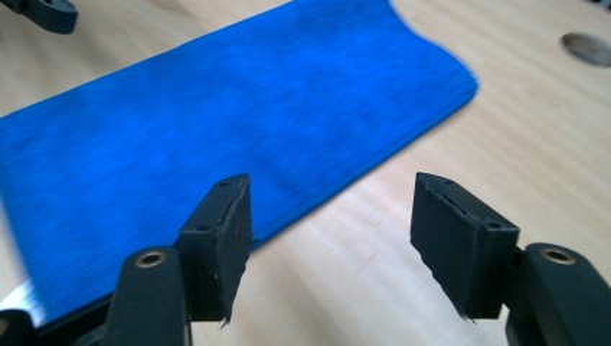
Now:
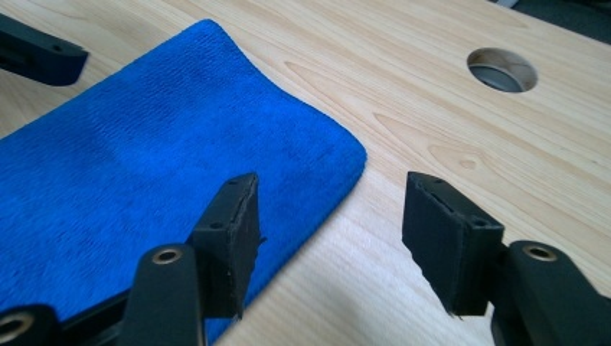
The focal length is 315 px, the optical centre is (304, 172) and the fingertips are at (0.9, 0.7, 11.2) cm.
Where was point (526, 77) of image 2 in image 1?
[608, 60]
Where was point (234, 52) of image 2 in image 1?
[378, 0]
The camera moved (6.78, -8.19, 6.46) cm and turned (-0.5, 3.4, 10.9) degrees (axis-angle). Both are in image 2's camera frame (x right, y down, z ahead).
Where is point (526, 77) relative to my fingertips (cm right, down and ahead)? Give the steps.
In image 1: (608, 60)
Lens distortion: small
Corrected for the turn = (608, 60) rotated by (0.5, -3.4, -10.9) degrees = (550, 11)
Shift in y = 11 - 77 = -66 px
Pixels from centre = 11 - 172 = -161 px
Depth = (focal length * move down - pixels from centre * move ahead) / shift = (315 * (-8.19) - (-161) * 6.46) / (-66) = (-2579.85 - (-1040.06)) / (-66) = -1539.79 / (-66) = 23.3 cm
Right of the camera: about 16.6 cm
Down from the camera: about -7.2 cm
Offset = (right, down, depth) - fingertips = (16.6, -7.2, 23.3) - (0.9, 0.7, 11.2) = (15.7, -7.9, 12.1) cm
If I closed now, would that point be between the fingertips? no
